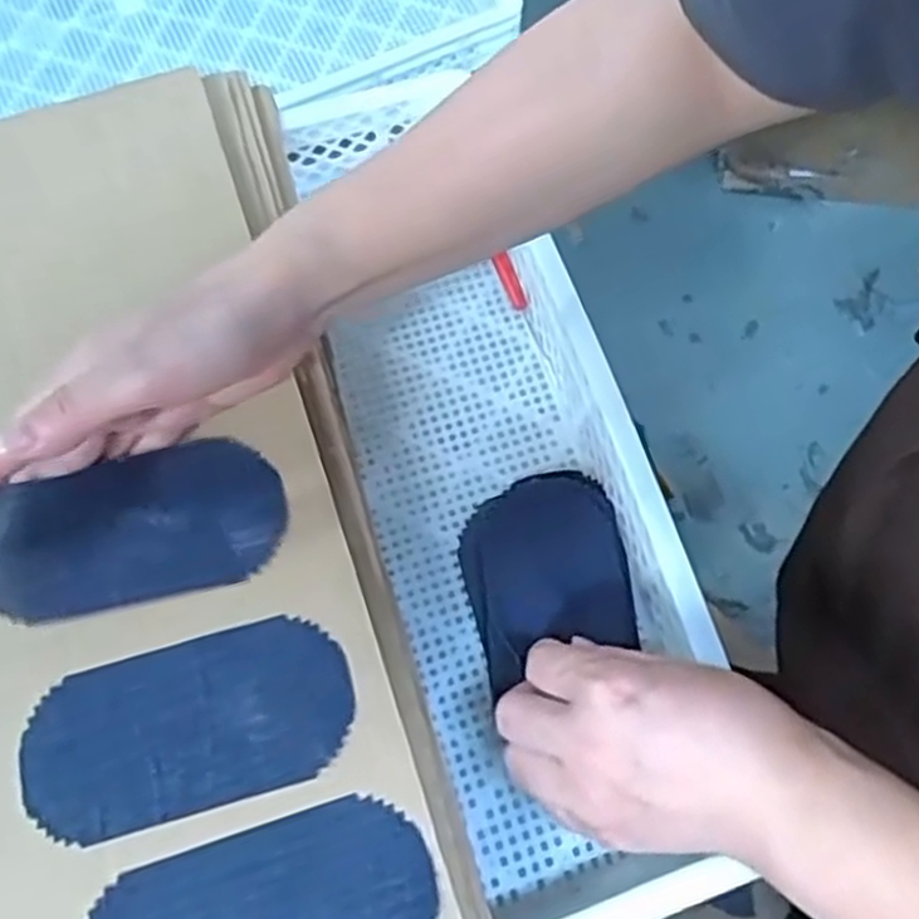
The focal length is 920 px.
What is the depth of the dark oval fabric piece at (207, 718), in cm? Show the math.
Edges: (19, 780), (352, 682)
Actual size ~ 14.3 cm
Size in pixels = sqrt((352 - 19)**2 + (780 - 682)**2) = 347 px
Depth = focal length * actual size / size in pixels = 920 * 14.3 / 347 = 37.9 cm
